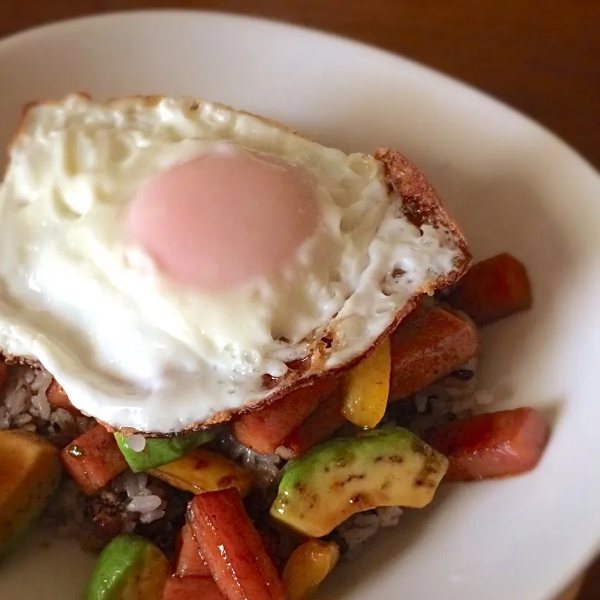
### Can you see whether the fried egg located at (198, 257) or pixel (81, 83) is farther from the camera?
Pixel (81, 83).

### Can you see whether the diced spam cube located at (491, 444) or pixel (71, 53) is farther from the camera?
Pixel (71, 53).

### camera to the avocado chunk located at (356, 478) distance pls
Around 26.9 cm.

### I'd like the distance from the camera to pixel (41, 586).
Around 27.5 cm.

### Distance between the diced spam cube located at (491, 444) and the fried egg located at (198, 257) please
Around 7.9 cm.

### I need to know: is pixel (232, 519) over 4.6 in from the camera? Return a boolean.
True

